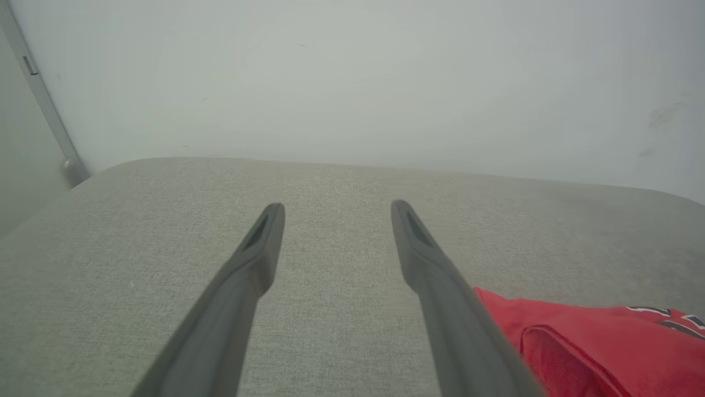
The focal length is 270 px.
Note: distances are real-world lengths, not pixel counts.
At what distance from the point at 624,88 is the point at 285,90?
2.418 feet

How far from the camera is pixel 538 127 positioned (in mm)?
609

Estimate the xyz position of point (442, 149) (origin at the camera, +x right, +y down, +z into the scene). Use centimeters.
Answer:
(21.6, -9.4, 63.3)

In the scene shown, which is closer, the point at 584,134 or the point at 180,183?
the point at 180,183

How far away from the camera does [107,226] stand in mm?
289

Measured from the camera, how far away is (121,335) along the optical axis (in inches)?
7.55

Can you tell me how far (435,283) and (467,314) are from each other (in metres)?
0.011

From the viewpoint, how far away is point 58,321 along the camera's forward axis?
0.644ft

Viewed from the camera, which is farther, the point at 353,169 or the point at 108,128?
the point at 108,128

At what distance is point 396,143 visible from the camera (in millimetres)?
623

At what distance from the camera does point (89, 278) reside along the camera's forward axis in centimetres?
23.1

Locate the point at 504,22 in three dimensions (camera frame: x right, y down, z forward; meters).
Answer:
(0.290, -0.313, 0.496)

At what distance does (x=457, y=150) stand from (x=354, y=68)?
30.3cm

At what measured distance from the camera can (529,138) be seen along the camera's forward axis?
623 mm

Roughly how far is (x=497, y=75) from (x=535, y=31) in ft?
0.324

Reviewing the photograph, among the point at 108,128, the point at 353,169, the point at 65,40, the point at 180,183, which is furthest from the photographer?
the point at 108,128

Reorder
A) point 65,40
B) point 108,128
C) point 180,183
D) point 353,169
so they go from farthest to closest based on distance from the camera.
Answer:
point 108,128, point 65,40, point 353,169, point 180,183

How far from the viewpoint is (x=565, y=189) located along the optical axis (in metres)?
0.438

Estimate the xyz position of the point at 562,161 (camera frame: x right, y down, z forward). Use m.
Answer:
(0.525, -0.068, 0.656)

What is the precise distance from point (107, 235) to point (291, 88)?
0.403m

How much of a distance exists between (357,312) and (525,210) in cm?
28.6

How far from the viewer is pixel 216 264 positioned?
25.1 centimetres
